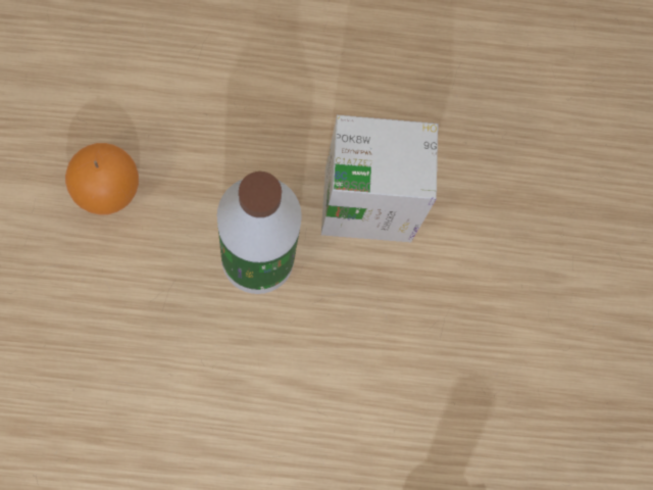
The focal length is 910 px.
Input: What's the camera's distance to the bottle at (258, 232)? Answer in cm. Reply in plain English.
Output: 65.2 cm or so.
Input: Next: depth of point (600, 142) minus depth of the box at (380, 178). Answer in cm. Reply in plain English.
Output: Looks like 15.1 cm.
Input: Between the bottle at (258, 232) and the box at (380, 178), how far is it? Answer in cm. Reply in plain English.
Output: My estimate is 10.8 cm.
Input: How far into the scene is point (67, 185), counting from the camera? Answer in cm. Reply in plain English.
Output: Somewhere near 75.4 cm.
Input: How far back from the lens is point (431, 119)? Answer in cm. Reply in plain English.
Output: Depth: 84.1 cm.
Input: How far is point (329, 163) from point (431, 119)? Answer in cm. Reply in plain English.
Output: Straight line: 13.0 cm.
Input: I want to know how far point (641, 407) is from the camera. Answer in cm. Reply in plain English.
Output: I'd estimate 78.0 cm.
